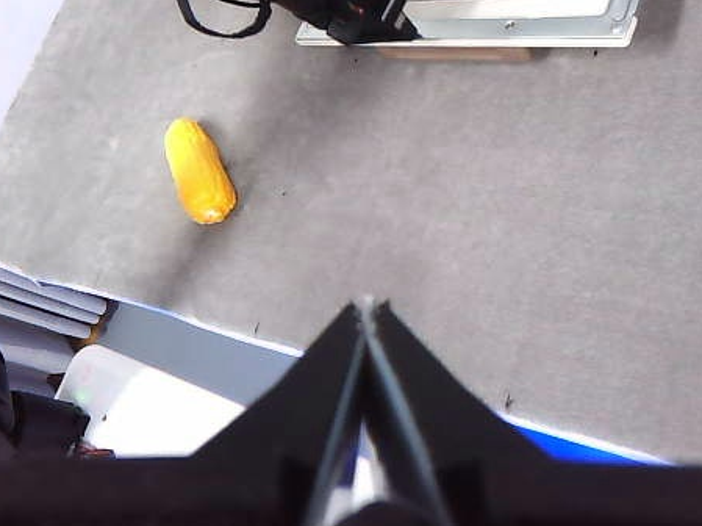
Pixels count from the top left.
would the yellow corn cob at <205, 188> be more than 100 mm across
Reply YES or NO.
NO
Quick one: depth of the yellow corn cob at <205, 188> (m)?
Looks like 0.608 m.
